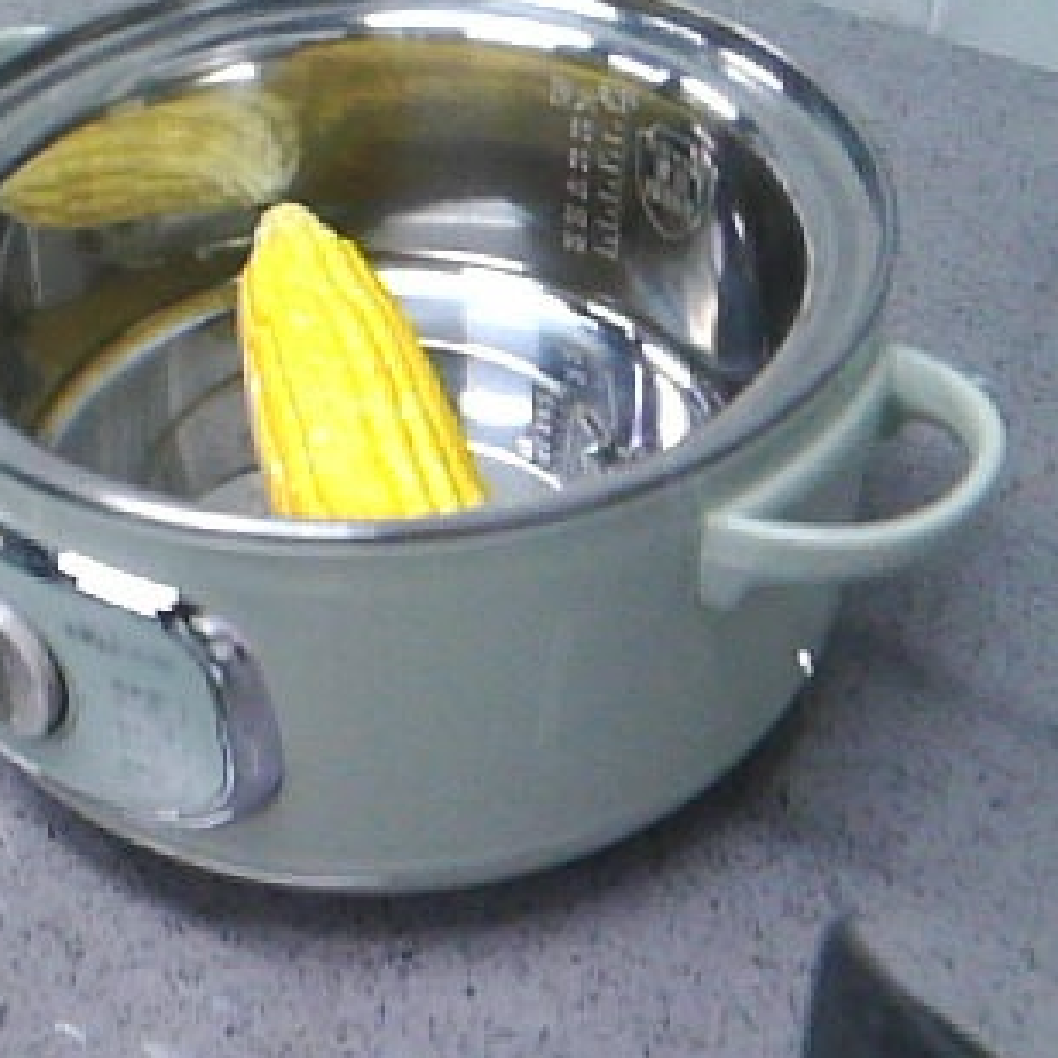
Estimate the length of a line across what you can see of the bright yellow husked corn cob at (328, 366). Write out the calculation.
True size ≈ 4.6 cm
Opposite edges: (245, 386), (419, 345)
Size in the image = √((419 - 245)² + (386 - 345)²) = 179 px
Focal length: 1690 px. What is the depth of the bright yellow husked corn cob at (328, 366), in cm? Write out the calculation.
Distance = focal length · true size / size in the image = 1690 · 4.6 / 179 = 43.4 cm
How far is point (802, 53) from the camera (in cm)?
70.2
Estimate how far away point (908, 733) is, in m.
0.452
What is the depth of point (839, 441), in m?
0.352
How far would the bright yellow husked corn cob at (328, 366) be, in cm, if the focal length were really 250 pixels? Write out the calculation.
Distance = focal length · true size / size in the image = 250 · 4.6 / 179 = 6.4 cm
